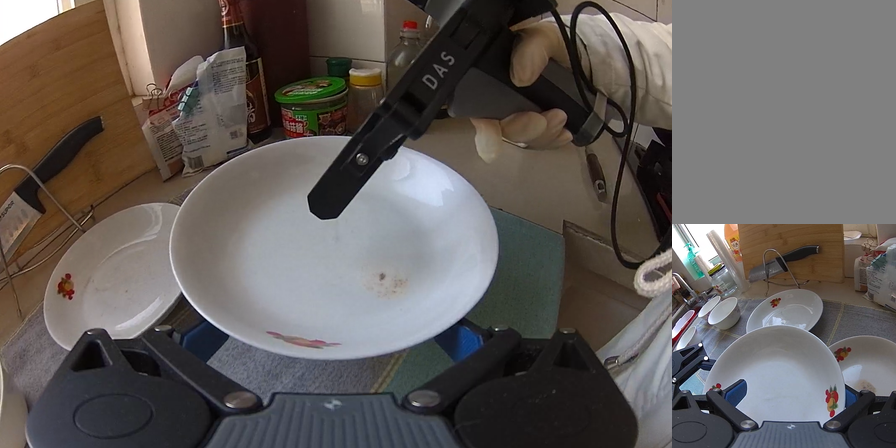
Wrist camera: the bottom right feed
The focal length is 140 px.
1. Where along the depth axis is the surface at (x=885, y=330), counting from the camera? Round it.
about 23 cm
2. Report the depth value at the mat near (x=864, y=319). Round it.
about 26 cm
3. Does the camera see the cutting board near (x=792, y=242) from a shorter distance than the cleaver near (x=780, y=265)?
yep
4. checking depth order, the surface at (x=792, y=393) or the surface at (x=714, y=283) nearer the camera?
the surface at (x=792, y=393)
